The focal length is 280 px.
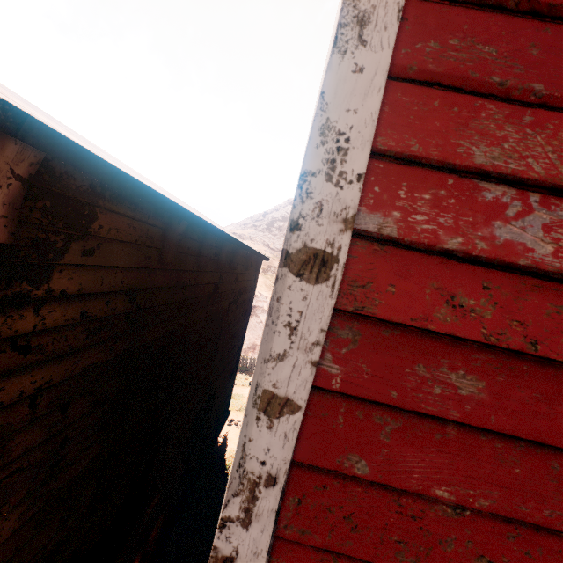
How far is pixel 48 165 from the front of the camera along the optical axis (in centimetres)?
153

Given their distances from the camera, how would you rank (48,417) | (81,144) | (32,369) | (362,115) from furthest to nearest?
(48,417), (32,369), (81,144), (362,115)

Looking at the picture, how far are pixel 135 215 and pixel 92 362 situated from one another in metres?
1.27

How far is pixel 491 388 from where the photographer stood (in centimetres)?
73

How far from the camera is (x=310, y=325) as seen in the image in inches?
28.7

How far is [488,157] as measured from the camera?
0.72 meters

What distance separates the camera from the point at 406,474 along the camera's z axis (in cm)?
74

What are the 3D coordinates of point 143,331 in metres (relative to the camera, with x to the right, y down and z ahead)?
(-1.48, 0.54, 3.04)

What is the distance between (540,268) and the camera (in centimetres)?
71

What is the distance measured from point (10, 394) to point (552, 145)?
8.68 ft

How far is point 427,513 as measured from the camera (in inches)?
29.7

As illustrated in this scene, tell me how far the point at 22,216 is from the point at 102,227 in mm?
596

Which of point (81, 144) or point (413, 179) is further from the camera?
point (81, 144)

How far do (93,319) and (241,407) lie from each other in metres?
12.5

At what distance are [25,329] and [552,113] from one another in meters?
2.47

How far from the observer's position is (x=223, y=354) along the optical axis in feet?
24.9

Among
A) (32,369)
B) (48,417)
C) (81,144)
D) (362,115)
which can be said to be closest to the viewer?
(362,115)

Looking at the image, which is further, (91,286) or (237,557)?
(91,286)

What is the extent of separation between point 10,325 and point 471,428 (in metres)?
2.15

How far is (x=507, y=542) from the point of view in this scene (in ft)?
2.44

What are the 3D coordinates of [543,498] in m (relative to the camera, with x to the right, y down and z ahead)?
(0.68, 0.56, 0.73)

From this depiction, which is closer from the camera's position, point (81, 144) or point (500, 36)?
point (500, 36)

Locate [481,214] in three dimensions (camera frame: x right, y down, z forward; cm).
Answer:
(52, -17, 73)
